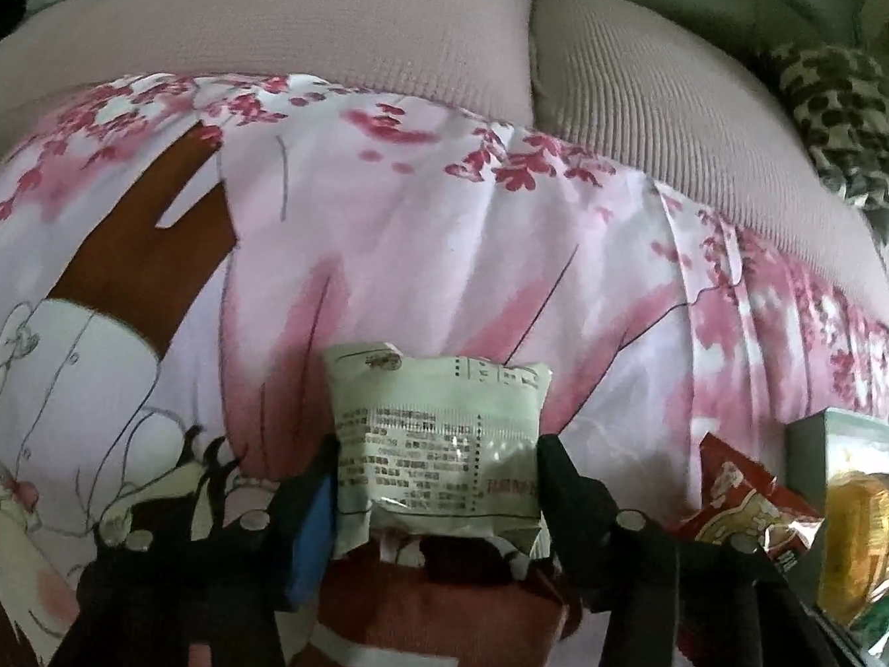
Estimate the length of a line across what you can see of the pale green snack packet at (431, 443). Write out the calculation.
True span ~ 5.0 cm
Edge pixels: (421, 534), (441, 357)
Apparent span = sqrt((441 - 421)**2 + (534 - 357)**2) = 178 px
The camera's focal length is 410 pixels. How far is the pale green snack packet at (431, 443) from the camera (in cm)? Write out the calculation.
Depth = focal length * true span / apparent span = 410 * 5.0 / 178 = 11.5 cm
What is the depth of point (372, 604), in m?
0.092
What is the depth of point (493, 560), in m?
0.122
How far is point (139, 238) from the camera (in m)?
0.136
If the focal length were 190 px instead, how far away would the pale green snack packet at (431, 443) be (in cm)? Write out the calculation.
Depth = focal length * true span / apparent span = 190 * 5.0 / 178 = 5.3 cm
